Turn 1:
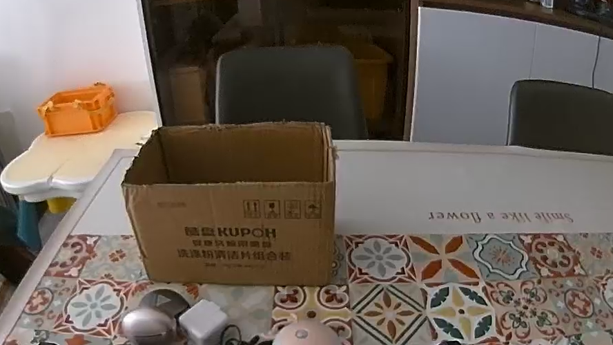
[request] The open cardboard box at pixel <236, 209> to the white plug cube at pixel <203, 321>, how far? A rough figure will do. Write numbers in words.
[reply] twelve centimetres
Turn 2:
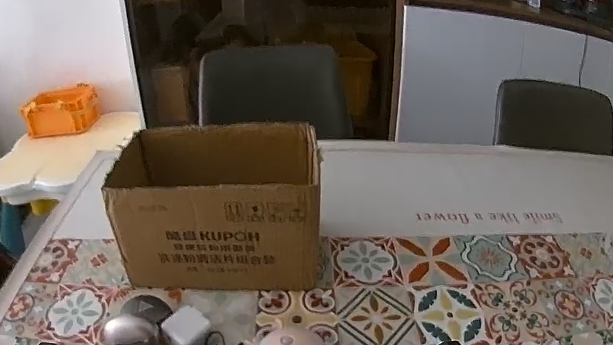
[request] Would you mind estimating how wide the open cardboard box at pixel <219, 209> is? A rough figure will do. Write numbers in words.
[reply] twenty-three centimetres
